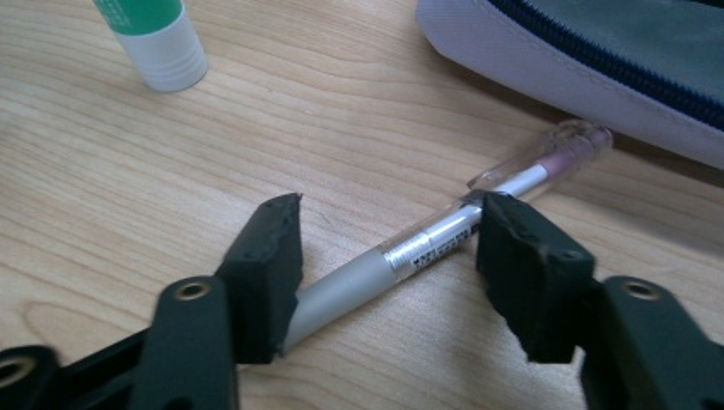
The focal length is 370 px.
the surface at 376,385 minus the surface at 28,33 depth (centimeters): -6.9
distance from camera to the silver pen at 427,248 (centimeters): 10.3
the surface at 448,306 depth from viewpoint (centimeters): 10.2
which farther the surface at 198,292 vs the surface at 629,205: surface at 629,205
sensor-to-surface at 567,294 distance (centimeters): 6.6
